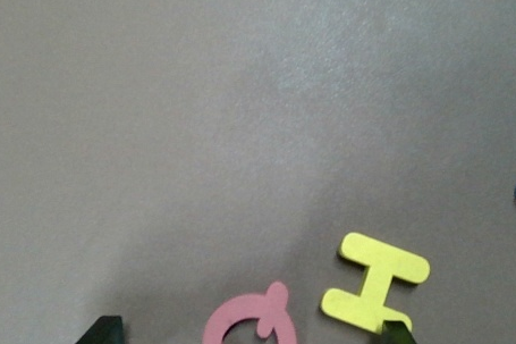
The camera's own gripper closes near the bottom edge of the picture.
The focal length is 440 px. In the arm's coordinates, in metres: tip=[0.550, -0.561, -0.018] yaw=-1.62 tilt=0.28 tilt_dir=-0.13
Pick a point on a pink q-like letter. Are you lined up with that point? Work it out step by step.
Pink q-like letter: pixel (248, 341)
Where the gripper would land: (252, 341)
Error right in the picture ≈ 0.000 m
Error up in the picture ≈ 0.003 m
Picture right, in the arm's axes = (cos(yaw), sin(yaw)) = (cos(-1.62), sin(-1.62)) = (-0.049, -0.999)
Picture up, in the arm's axes = (-sin(yaw), cos(yaw)) = (0.999, -0.049)
Move = error right × picture right + error up × picture up = 0.000 × (-0.049, -0.999) + 0.003 × (0.999, -0.049) = (0.003, 0.000) m
Goal = tip + move = (0.550, -0.561) + (0.003, 0.000) = (0.553, -0.561) m
Distance to move = √(0.003² + 0.000²) = 0.003 m
Lined up (within 0.02 m)? 0.003 < 0.02, so yes
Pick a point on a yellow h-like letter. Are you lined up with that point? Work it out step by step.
Yellow h-like letter: pixel (375, 283)
Where the gripper would land: (252, 341)
Error right in the picture ≈ 0.043 m
Error up in the picture ≈ 0.022 m
Picture right, in the arm's axes = (cos(yaw), sin(yaw)) = (cos(-1.62), sin(-1.62)) = (-0.049, -0.999)
Picture up, in the arm's axes = (-sin(yaw), cos(yaw)) = (0.999, -0.049)
Move = error right × picture right + error up × picture up = 0.043 × (-0.049, -0.999) + 0.022 × (0.999, -0.049) = (0.020, -0.044) m
Goal = tip + move = (0.550, -0.561) + (0.020, -0.044) = (0.570, -0.605) m
Distance to move = √(0.020² + (-0.044)²) = 0.048 m
Lined up (within 0.02 m)? 0.048 ≥ 0.02, so no
